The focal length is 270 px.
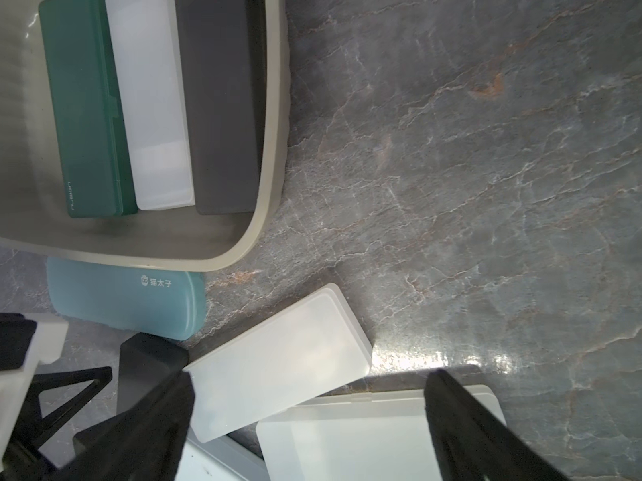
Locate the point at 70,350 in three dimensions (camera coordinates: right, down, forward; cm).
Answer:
(-32.4, 13.3, 33.1)

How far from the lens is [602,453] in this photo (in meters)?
0.199

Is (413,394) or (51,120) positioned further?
(51,120)

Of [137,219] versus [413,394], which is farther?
[137,219]

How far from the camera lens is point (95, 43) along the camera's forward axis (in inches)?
8.64

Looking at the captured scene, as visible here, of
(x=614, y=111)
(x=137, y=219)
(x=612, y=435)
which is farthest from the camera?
(x=137, y=219)

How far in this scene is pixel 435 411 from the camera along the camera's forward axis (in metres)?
0.092

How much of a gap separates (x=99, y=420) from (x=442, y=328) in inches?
16.72

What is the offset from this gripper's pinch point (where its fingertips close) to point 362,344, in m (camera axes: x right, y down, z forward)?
(0.036, 0.024, 0.111)

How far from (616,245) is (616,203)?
2.5cm

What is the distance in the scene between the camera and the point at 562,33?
173mm

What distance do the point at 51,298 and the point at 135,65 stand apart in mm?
272

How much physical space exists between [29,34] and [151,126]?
22.6 centimetres

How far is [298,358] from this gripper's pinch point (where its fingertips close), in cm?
13.2

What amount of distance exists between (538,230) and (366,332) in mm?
139

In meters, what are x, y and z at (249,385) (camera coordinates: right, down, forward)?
(-0.064, 0.119, 0.236)

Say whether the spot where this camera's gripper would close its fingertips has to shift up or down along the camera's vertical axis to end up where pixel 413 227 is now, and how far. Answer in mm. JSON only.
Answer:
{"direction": "up", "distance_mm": 58}

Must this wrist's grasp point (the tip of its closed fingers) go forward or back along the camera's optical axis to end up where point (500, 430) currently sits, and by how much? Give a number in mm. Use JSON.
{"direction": "back", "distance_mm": 26}

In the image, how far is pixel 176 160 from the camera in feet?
0.719

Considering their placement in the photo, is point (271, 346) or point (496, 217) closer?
point (496, 217)

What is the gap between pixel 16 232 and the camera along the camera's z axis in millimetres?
251

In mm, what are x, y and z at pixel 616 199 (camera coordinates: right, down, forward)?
(183, -24, 178)

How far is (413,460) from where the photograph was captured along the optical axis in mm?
208

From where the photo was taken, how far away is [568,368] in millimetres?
197

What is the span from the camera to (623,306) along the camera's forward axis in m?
0.185

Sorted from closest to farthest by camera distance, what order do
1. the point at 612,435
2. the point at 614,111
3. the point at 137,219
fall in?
1. the point at 614,111
2. the point at 612,435
3. the point at 137,219

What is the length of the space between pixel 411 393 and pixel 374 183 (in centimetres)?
15.9
